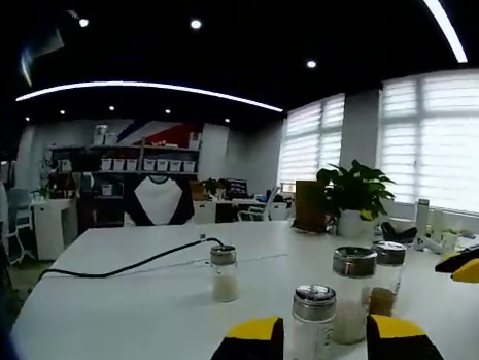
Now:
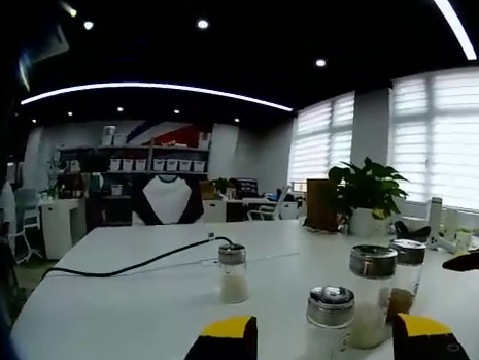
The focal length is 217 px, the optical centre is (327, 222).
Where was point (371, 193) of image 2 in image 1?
[358, 195]
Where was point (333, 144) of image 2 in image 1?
[322, 146]
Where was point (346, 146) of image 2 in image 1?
[336, 148]
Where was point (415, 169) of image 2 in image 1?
[404, 170]
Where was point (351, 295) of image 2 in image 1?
[333, 293]
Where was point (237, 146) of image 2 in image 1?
[227, 147]
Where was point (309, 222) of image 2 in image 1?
[298, 223]
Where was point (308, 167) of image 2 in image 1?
[298, 168]
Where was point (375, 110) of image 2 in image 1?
[365, 112]
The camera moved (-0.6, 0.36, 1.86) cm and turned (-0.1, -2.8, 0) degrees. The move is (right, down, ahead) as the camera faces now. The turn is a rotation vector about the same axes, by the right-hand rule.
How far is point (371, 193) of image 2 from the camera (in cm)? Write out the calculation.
Match in image 1: (358, 195)
Lens distortion: small
With the camera's turn undone = (358, 195) rotated by (0.1, 2.8, 0) degrees = (369, 194)
Shift in x = 369 − 371 = -2 px, too small to triangulate
Depth by eye ≈ 95.4 cm
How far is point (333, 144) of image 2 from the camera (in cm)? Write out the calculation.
Match in image 1: (322, 146)
Lens distortion: small
With the camera's turn undone = (322, 146) rotated by (0.1, 2.8, 0) degrees = (333, 146)
Shift in y = 146 − 144 = 2 px, too small to triangulate
Depth by eye ≈ 345.3 cm
